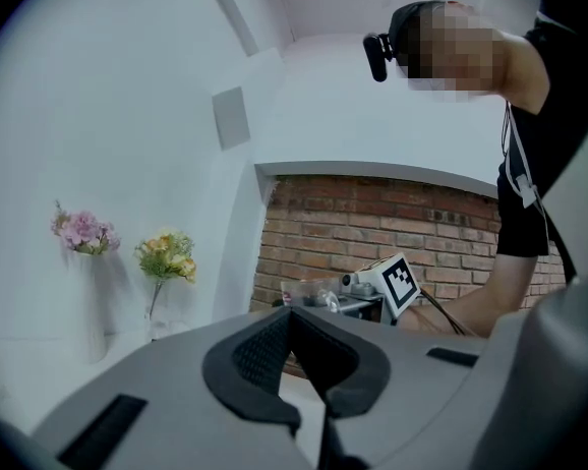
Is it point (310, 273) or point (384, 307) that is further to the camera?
point (310, 273)

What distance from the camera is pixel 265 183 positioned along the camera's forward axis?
65.5cm

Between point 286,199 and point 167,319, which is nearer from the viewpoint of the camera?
point 167,319

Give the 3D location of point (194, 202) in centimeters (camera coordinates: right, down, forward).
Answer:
(-35.5, -11.6, 48.7)

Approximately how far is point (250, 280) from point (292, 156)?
1.694 feet

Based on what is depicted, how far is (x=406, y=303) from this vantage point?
0.163 meters

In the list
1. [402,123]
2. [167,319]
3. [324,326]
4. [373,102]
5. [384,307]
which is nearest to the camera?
[324,326]

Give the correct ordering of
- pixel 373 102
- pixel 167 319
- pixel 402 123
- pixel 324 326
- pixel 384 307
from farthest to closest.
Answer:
pixel 373 102 > pixel 402 123 > pixel 167 319 > pixel 384 307 > pixel 324 326

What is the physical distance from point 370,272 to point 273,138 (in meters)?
0.620

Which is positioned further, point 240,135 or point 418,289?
point 240,135

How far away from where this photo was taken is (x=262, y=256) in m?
0.632

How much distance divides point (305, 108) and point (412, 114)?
464mm

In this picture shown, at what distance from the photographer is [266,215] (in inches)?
26.39

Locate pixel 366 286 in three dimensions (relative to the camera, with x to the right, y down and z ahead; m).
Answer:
(0.096, 0.068, 0.187)

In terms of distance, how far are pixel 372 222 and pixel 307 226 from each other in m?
0.254

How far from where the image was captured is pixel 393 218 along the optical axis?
534mm

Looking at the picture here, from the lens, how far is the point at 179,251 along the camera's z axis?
0.341 m

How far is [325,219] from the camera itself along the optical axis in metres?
0.601

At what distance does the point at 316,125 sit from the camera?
53.6cm

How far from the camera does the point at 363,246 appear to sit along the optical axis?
54.2 cm

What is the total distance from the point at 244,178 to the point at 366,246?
1.692ft

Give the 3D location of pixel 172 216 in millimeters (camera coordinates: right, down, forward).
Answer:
(-385, -60, 408)

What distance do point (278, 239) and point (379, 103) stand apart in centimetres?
74.8
